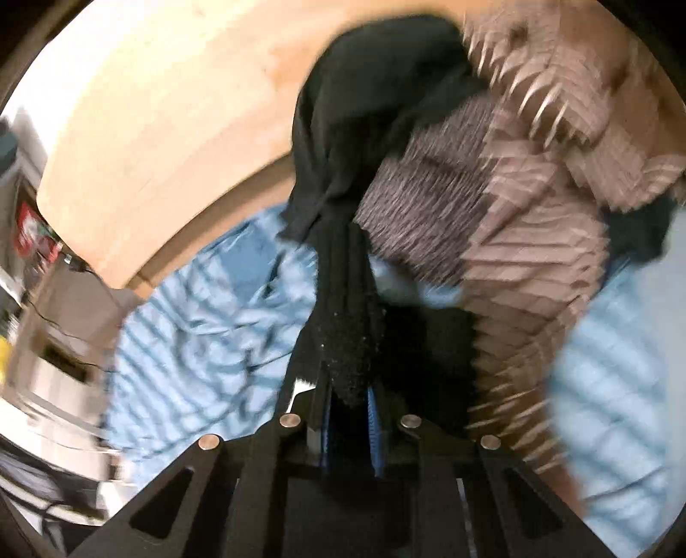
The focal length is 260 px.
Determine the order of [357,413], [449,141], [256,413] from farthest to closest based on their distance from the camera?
[256,413] → [449,141] → [357,413]

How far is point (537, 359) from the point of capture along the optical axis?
11.9cm

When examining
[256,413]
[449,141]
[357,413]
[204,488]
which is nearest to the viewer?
[204,488]

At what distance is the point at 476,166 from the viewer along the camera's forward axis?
0.124m

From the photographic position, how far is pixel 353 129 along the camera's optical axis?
14.8cm

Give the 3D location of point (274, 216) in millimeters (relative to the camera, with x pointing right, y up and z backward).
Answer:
(-92, 110, -334)

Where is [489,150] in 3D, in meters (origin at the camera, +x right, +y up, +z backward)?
(0.085, 0.086, -0.118)

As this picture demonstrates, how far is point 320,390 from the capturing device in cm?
8.8

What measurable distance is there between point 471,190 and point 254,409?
23.5cm

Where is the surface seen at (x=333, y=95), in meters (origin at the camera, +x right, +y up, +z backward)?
(-0.006, 0.131, -0.134)

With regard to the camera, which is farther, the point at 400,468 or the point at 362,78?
the point at 362,78

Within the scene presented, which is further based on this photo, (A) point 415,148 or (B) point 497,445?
(A) point 415,148

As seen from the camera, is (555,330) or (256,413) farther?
(256,413)

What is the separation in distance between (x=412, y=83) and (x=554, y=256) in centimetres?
13.4

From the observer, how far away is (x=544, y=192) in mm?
113

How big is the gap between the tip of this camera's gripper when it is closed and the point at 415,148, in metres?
0.135

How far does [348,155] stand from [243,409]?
22.6 cm

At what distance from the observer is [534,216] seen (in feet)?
0.388

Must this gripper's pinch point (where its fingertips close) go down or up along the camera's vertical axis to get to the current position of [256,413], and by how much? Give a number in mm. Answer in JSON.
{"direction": "down", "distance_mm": 65}

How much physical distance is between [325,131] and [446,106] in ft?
0.270

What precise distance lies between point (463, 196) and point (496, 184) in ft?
0.072

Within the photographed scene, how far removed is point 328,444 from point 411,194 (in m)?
0.137

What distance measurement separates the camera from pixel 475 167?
124 millimetres

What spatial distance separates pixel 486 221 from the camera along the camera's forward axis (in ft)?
0.420

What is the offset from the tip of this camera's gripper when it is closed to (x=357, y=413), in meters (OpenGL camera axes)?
(0.004, -0.006, 0.037)

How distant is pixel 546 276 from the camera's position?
113 millimetres

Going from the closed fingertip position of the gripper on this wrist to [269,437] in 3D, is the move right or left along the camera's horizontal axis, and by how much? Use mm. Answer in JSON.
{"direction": "left", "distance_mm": 23}
